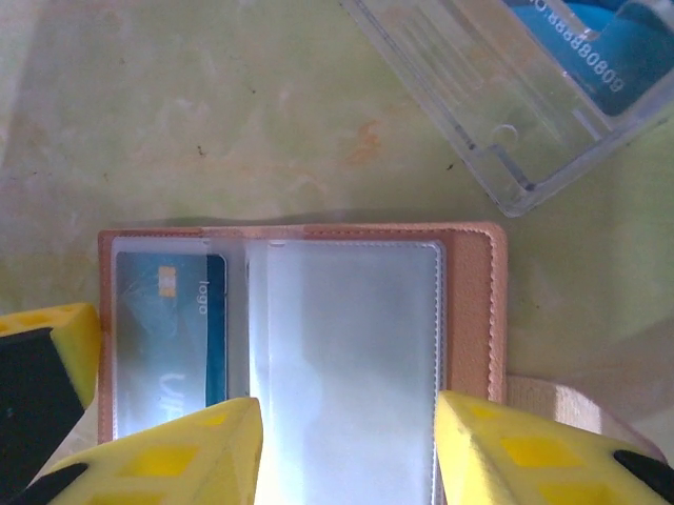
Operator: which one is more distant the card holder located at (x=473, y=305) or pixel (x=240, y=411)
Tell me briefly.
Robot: Looks like the card holder located at (x=473, y=305).
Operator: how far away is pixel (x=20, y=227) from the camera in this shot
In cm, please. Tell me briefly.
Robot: Approximately 20.0 centimeters.
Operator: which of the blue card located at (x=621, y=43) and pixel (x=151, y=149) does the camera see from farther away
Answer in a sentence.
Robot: Pixel (x=151, y=149) is farther.
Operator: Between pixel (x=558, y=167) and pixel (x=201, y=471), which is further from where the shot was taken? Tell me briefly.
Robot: Pixel (x=558, y=167).
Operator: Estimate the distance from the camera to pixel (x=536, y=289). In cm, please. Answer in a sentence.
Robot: The camera is 10.8 centimeters from pixel (x=536, y=289).
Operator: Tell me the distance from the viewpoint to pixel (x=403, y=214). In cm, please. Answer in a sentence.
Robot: I'd say 12.2 centimeters.
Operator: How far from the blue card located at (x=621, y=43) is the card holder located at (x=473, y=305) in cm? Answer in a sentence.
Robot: I'd say 7.2 centimeters.
